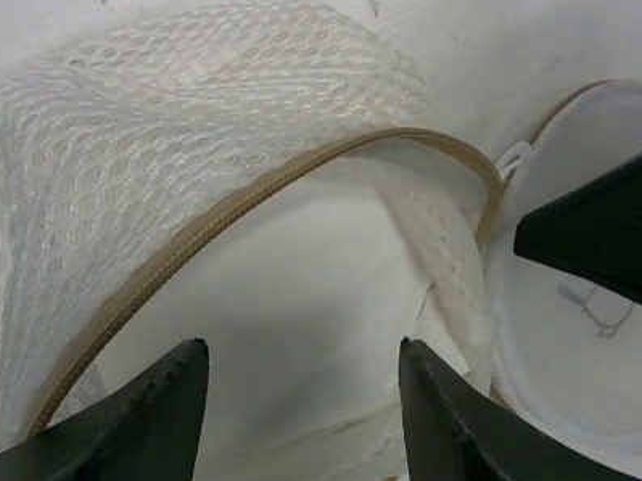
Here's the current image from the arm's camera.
More than 20 inches between the camera and the spot at (279, 414)? Reply YES or NO.
NO
Need depth of the spot at (528, 388) from the camera. Tell me briefly.
Somewhere near 10.5 inches.
Estimate the camera's range to the spot at (517, 189). Answer in a sentence.
Its depth is about 10.3 inches.
Taking depth into account, what's the distance between the spot at (562, 190) and the spot at (602, 430)? Tell me briefly.
Estimated: 4.4 inches.
Let me know the depth of the spot at (562, 190). Answer in a sentence.
The camera is 10.5 inches from the spot at (562, 190).
If I'm looking through this camera, how far away is the spot at (602, 430)? Answer in a sentence.
The camera is 10.9 inches from the spot at (602, 430).
